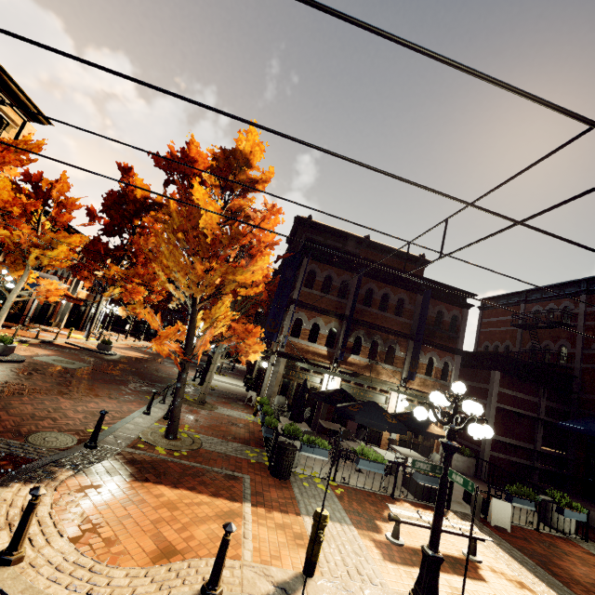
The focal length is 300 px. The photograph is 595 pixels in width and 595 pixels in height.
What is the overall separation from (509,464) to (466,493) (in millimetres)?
7288

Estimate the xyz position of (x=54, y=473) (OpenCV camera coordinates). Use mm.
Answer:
(-4788, 3470, 5859)

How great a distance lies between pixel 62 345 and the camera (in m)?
21.0

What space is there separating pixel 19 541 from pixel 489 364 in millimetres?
19127

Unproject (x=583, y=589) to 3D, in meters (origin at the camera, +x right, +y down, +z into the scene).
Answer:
(6.73, 6.88, 7.00)

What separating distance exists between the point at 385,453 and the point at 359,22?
1697cm

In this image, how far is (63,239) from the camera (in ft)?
61.3

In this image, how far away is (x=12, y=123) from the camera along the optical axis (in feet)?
59.0

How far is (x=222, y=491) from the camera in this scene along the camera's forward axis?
22.4ft

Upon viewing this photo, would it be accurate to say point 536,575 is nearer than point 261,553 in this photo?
No

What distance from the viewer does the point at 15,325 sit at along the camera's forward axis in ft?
75.2

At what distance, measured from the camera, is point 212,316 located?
1056cm

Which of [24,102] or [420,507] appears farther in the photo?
[24,102]

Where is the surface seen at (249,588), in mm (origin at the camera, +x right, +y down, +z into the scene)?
(-690, 4189, 4289)

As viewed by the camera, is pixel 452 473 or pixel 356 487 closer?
pixel 452 473

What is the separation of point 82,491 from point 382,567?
19.3 ft

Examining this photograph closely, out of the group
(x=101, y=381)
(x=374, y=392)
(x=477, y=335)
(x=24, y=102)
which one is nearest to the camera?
(x=101, y=381)

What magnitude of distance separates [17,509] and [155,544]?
2.22 meters

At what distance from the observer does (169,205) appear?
27.9ft

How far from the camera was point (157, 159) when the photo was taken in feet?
31.2

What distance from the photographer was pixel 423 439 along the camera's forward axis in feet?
53.6

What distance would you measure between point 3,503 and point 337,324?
1364 centimetres

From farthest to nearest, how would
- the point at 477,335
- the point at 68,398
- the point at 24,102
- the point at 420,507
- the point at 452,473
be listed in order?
the point at 477,335
the point at 24,102
the point at 68,398
the point at 420,507
the point at 452,473
